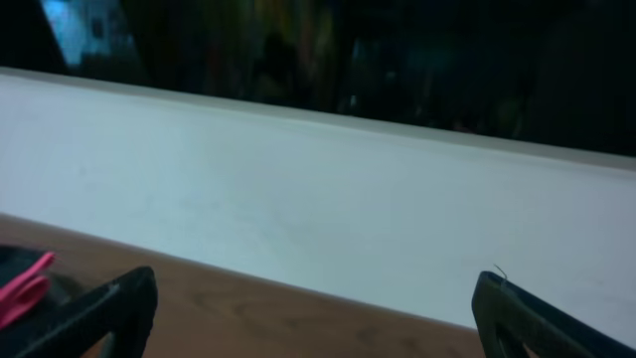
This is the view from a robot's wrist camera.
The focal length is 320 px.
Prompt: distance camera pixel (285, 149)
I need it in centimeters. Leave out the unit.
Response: 63.5

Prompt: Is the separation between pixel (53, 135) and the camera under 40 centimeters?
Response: No.

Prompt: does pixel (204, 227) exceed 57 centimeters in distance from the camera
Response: Yes.

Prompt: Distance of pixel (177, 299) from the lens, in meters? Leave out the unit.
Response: 0.640

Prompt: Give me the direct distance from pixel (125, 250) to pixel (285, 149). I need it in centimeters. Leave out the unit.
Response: 48.6

